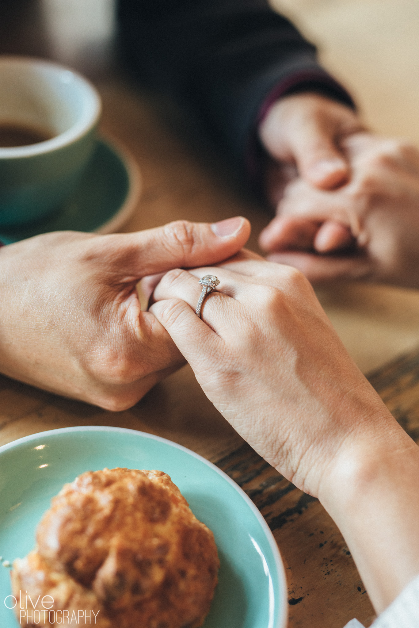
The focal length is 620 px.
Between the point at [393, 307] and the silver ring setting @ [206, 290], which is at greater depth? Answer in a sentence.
Depth comparison of the point at [393, 307] and the silver ring setting @ [206, 290]: the farther is the point at [393, 307].
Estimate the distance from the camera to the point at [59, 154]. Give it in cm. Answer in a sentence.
Measured from the camera, the point at [59, 154] is 33.6 cm away.
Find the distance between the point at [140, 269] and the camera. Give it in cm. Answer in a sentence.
In this image, the depth of the point at [140, 269] is roughly 30.7 cm.
